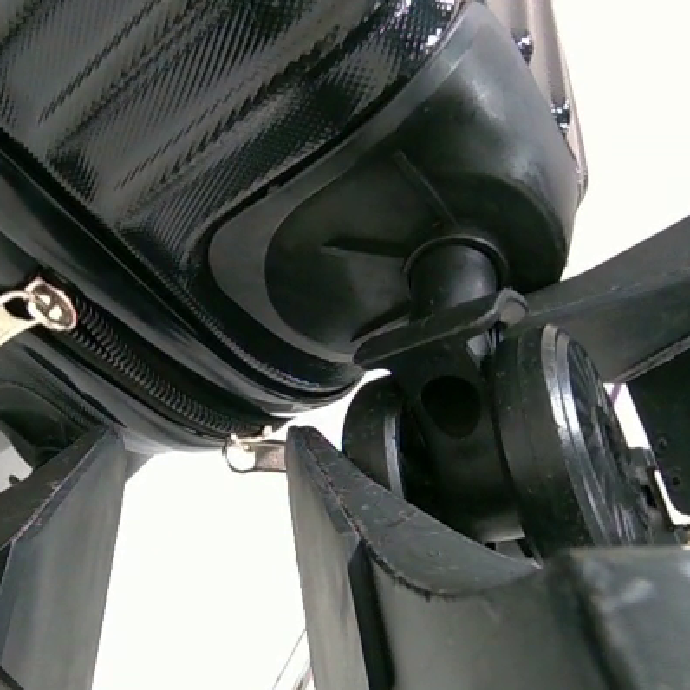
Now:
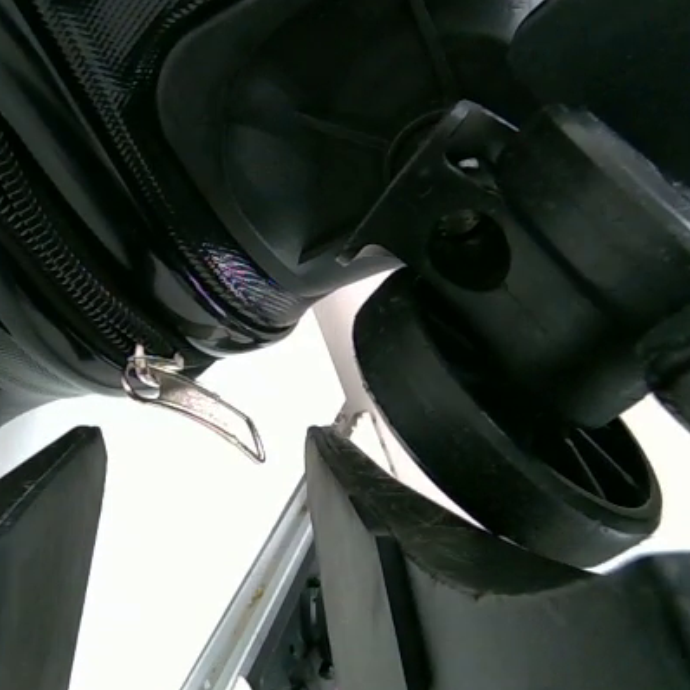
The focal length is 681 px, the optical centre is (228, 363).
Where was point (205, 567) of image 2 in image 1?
hidden
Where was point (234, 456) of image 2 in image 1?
hidden
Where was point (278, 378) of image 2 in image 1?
hidden
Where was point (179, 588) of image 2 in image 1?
hidden
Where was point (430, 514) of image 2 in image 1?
on the gripper
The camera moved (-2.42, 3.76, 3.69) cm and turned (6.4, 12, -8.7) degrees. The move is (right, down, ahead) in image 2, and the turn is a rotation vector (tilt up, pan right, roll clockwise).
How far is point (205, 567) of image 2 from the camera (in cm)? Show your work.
Same point in image 1: hidden, so can't triangulate
Estimated depth ≈ 37.5 cm
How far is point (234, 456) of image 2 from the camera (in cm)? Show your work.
Same point in image 1: hidden, so can't triangulate
Estimated depth ≈ 44.0 cm
